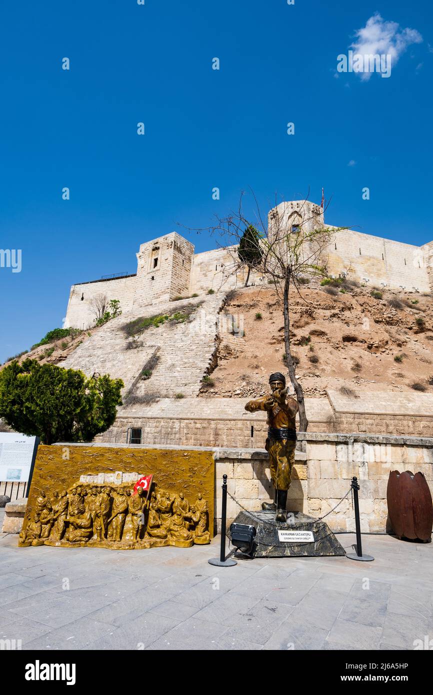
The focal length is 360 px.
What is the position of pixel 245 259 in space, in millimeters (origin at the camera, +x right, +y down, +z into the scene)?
(970, -2911, 12023)

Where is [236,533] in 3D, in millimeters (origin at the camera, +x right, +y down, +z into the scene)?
(251, 2304, 4484)

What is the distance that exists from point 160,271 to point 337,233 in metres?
18.6

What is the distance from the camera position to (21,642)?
2424 mm

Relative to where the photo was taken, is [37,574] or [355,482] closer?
[37,574]

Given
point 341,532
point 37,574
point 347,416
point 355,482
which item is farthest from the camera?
point 347,416

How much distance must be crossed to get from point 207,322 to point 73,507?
853 inches

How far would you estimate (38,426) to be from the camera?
10.9 meters

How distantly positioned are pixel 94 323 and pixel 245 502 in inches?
1604

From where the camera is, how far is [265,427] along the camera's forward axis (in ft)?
51.6

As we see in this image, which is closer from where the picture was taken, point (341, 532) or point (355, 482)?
point (355, 482)

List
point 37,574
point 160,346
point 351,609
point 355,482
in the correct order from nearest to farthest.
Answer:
point 351,609 < point 37,574 < point 355,482 < point 160,346

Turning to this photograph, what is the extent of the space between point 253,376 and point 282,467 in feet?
51.2

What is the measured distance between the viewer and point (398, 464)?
617cm

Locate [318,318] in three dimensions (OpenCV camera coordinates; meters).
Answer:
(7.16, -2.01, 25.39)

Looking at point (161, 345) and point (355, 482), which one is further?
point (161, 345)

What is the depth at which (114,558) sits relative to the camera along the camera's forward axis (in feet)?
14.5

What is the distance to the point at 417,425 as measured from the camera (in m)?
15.9

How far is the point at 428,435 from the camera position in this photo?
15305 millimetres

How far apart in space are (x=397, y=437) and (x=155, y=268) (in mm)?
35620

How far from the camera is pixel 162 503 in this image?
518cm

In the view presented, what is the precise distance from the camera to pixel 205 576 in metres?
3.85

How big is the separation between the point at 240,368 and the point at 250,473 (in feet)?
53.9
